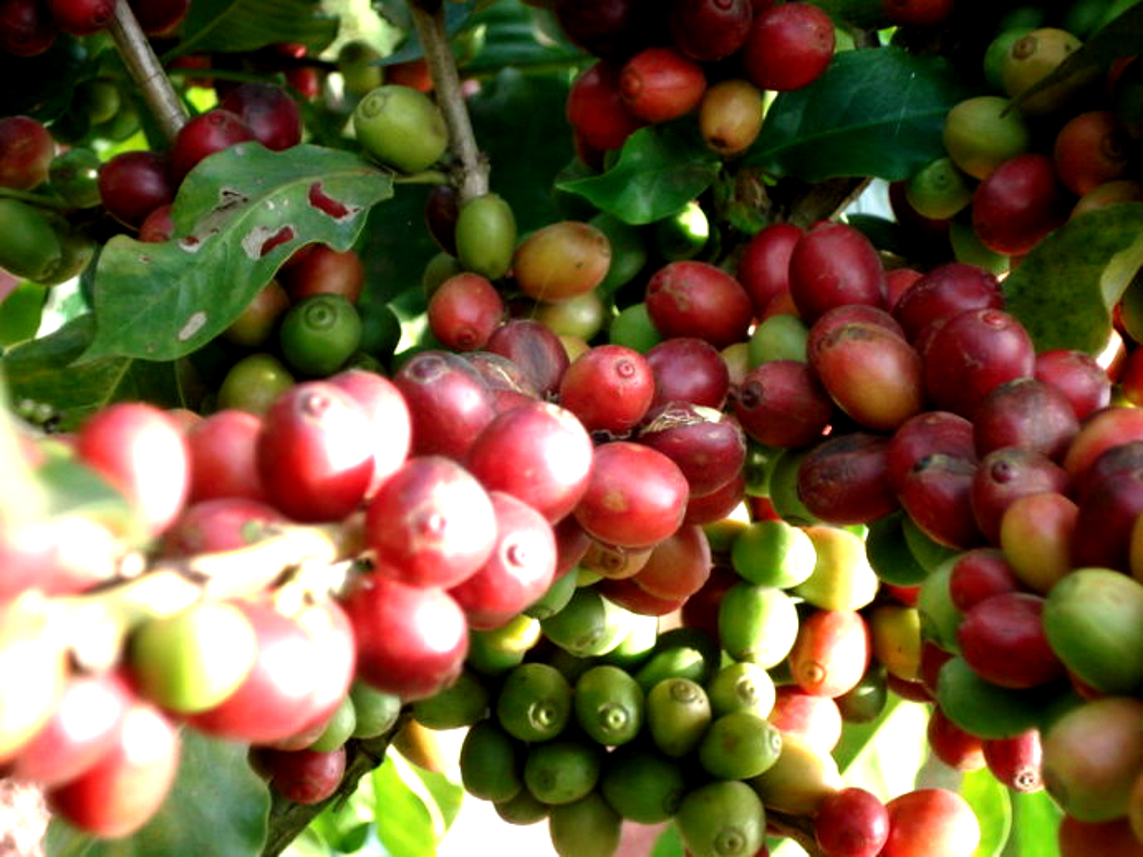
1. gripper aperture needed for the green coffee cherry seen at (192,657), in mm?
It's about 12 mm across.
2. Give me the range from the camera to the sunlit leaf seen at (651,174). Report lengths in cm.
Close to 45.3 cm.
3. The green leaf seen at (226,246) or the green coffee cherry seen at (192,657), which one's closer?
The nearer one is the green coffee cherry.
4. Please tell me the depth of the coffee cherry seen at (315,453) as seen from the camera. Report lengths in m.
Around 0.263 m.
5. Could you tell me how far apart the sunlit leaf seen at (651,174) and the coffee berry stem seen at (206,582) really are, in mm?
That's roughly 225 mm.
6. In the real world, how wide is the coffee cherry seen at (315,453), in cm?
Close to 1.5 cm.
